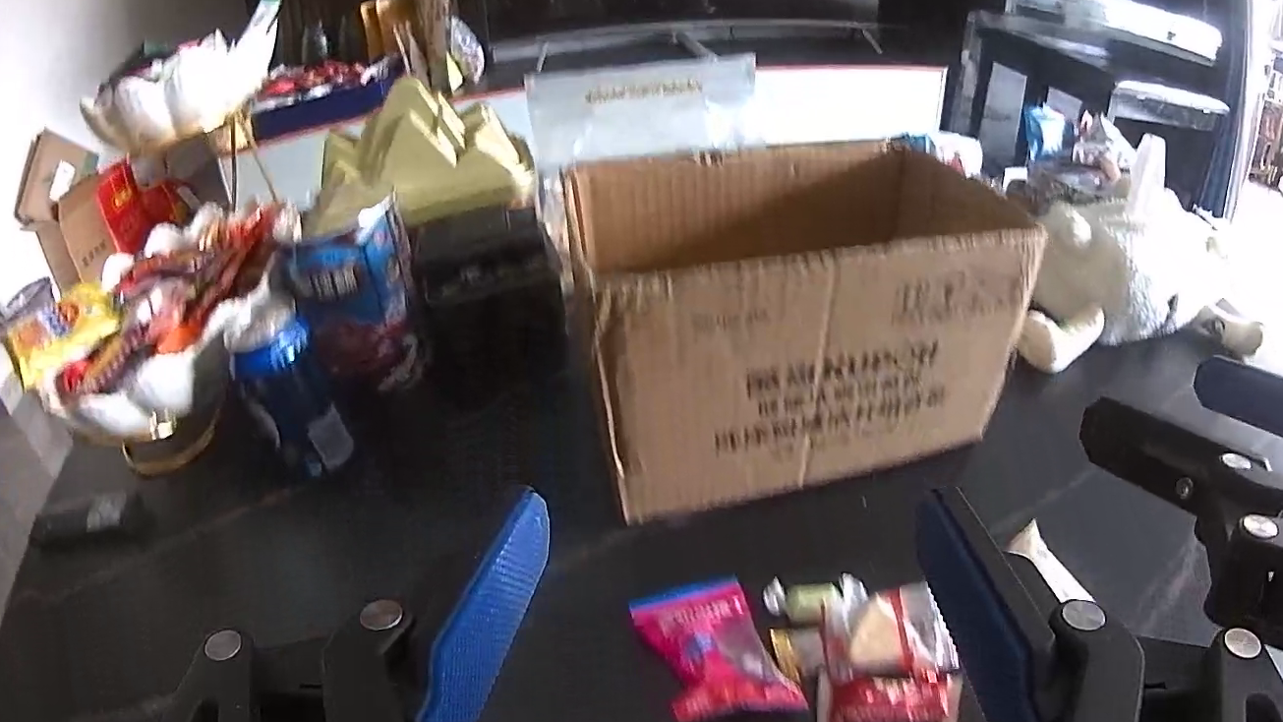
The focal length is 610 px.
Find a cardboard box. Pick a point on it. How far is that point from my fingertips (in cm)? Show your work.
Where the fingertips would meet: at (729, 494), depth: about 13.1 cm
Cardboard box: at (795, 314), depth: about 25.5 cm
Forward = object depth - fingertip depth = 25.5 - 13.1 = 12.4 cm
Right of the fingertips: about 2.8 cm
Down from the fingertips: about -4.4 cm
Distance = sqrt(forward^2 + right^2 + down^2) = sqrt(12.4^2 + 2.8^2 + (-4.4)^2) = 13.5 cm
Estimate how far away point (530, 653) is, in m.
0.258
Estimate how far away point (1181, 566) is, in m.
0.282
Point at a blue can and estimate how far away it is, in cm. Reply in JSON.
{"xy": [276, 372], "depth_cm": 27.9}
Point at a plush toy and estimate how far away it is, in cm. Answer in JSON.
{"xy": [1134, 266], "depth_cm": 41.7}
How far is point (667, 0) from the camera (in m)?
1.488
